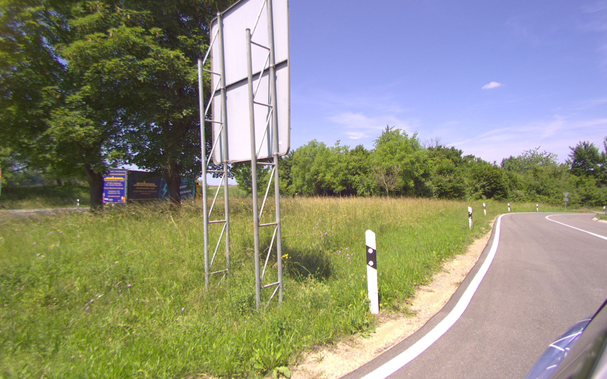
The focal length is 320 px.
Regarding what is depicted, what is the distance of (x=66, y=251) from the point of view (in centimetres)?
602

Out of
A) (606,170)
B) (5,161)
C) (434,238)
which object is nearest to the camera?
(434,238)

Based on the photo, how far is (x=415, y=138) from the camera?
3856 centimetres

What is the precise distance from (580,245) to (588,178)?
6386cm

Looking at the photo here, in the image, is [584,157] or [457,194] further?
[584,157]

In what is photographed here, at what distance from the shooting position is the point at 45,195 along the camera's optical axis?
142 feet

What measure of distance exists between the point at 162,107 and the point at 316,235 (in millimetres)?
6842

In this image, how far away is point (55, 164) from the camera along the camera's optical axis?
13794 millimetres

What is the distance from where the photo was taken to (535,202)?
4747cm

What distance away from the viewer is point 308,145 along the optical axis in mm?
52227

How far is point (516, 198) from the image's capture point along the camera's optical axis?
5013 centimetres

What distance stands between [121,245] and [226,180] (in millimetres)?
2812

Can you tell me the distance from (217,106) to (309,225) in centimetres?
504

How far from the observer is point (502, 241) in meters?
10.5

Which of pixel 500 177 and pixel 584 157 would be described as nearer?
pixel 500 177

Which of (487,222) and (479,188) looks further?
(479,188)

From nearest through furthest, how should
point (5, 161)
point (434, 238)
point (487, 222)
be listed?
point (434, 238)
point (487, 222)
point (5, 161)

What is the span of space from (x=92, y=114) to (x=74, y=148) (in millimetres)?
3662

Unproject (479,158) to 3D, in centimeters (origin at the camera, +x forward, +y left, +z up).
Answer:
(5243, -2862, 493)

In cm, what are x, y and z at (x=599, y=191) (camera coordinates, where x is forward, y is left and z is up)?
(5423, -4959, -28)

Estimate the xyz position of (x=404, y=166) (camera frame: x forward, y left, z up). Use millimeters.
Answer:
(36727, -11514, 2577)

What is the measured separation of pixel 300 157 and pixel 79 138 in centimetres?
3730

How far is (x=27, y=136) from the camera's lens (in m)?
14.3
